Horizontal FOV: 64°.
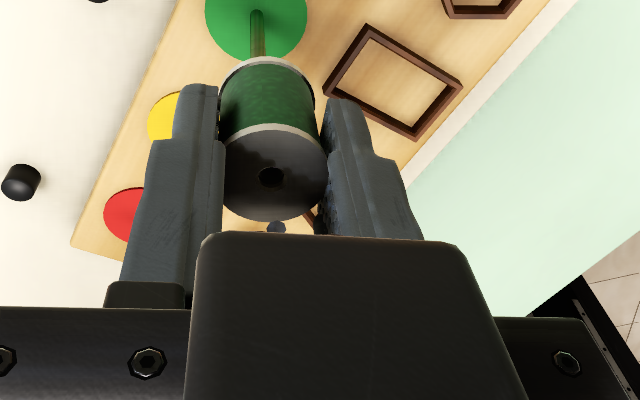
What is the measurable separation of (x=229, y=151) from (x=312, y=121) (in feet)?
0.092

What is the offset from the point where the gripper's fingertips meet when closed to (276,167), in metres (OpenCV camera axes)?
(0.004, 0.012, -0.019)

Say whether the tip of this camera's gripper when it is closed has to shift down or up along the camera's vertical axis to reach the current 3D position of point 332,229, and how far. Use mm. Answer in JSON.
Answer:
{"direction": "down", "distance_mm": 28}

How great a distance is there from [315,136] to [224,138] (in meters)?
0.025

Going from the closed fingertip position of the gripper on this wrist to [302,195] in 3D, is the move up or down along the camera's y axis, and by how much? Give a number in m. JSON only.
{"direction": "down", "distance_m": 0.020}

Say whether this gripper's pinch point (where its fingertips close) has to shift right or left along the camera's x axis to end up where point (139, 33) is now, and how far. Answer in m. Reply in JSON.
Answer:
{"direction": "left", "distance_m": 0.073}

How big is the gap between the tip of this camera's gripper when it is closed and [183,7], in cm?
10.5

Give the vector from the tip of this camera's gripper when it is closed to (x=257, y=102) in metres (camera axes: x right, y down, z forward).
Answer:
(-0.002, -0.006, -0.015)

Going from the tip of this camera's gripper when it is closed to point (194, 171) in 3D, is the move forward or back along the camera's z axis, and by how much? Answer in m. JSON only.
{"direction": "back", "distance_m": 0.044}

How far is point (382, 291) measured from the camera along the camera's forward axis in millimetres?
53

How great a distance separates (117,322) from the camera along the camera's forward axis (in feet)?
0.227

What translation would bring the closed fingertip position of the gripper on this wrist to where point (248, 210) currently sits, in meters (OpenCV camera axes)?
(-0.005, 0.024, -0.011)

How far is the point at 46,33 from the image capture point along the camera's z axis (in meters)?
0.247

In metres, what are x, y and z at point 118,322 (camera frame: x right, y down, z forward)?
(-0.027, 0.017, 0.069)

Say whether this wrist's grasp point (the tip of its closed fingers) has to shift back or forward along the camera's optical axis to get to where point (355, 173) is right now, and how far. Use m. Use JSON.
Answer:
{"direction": "back", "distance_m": 0.033}

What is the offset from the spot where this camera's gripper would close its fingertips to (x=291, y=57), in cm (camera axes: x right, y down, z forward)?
(0.2, -4.8, 9.1)

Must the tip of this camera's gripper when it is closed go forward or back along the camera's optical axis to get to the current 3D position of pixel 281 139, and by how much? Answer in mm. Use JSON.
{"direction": "back", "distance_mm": 25}

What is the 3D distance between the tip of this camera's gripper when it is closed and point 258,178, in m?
0.022

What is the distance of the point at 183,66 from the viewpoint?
244 millimetres

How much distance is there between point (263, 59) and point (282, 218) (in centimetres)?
5.0
